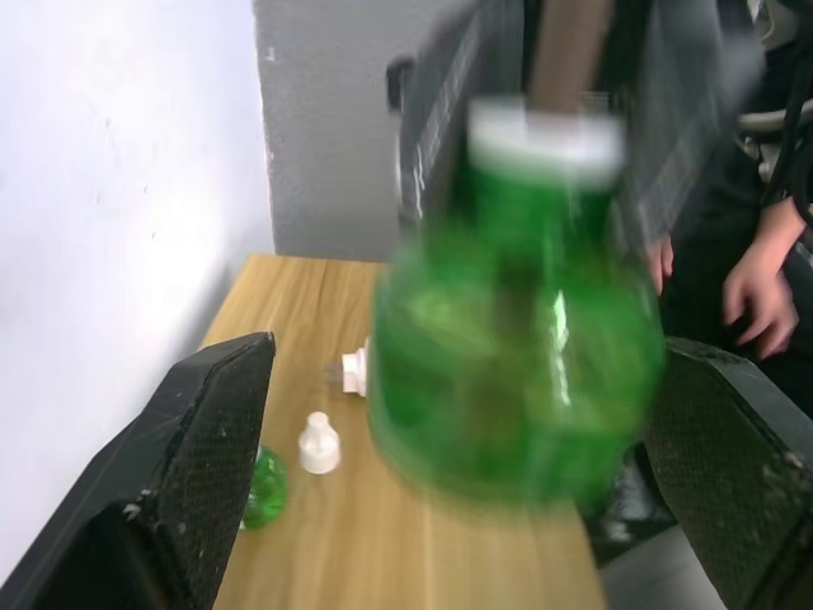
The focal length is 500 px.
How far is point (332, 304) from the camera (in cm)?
49.0
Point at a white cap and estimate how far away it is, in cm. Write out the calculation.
Position in the image: (320, 454)
Opposite edges: (299, 442), (338, 442)
Apparent span = 338 - 299 = 39 px
Physical span ≈ 2.6 cm
Depth = focal length · physical span / apparent span = 500 · 2.6 / 39 = 33.3 cm
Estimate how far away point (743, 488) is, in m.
0.067
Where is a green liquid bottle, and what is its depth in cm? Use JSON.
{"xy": [517, 339], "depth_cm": 7.6}
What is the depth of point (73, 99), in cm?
27.6
